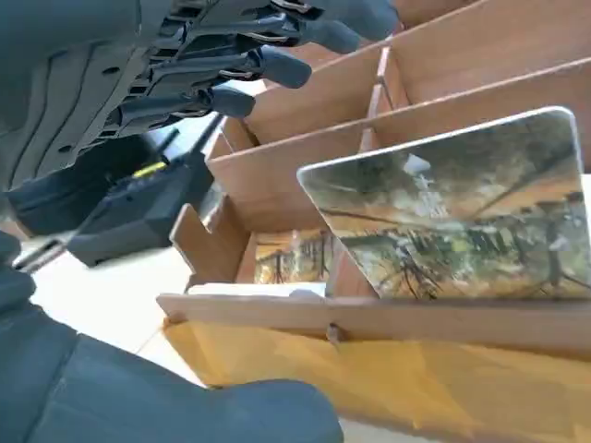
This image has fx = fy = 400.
Input: Depth-wise, how much farther is the spot at pixel (x=462, y=77) than the divider at (x=422, y=324)?
[A] 10.3 cm
[B] 3.6 cm
[C] 7.3 cm
[D] 5.1 cm
Output: C
Input: depth from camera for the spot at pixel (x=544, y=236)
[A] 4.3 cm
[B] 2.3 cm
[C] 8.0 cm
Output: C
Input: What depth does the camera see the spot at pixel (x=319, y=257) at?
[A] 20.2 cm
[B] 63.8 cm
[C] 35.9 cm
[D] 11.4 cm
Output: A
Input: What's the camera depth reading for the spot at pixel (x=456, y=389)?
[A] 21.9 cm
[B] 11.9 cm
Output: B
Input: Camera distance of the spot at pixel (x=434, y=160)?
[A] 4.2 cm
[B] 7.6 cm
Output: B
Input: Looking at this photo, what's the depth of the spot at pixel (x=545, y=319)?
[A] 19.8 cm
[B] 9.1 cm
Output: B
